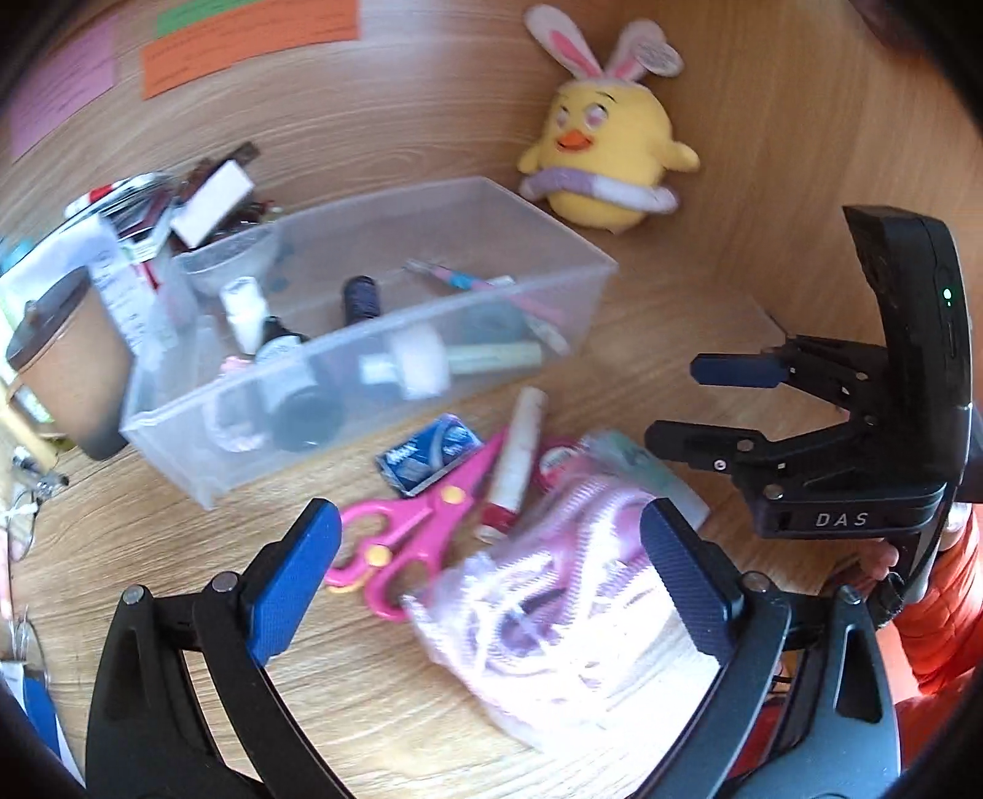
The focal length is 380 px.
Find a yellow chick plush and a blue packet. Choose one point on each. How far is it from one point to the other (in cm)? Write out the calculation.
Yellow chick plush: at (607, 147), depth ≈ 28.6 cm
Blue packet: at (429, 455), depth ≈ 18.6 cm
Difference across the image ≈ 29.9 cm
Depth difference = 28.6 - 18.6 = 10.0 cm
Total distance = √(difference across the image² + depth difference²) = √(29.9² + 10.0²) = 31.5 cm
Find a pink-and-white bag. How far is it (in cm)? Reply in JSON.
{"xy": [553, 608], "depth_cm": 12.2}
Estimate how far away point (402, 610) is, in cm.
13.8
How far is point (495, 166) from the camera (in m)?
0.39
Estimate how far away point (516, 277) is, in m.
0.29
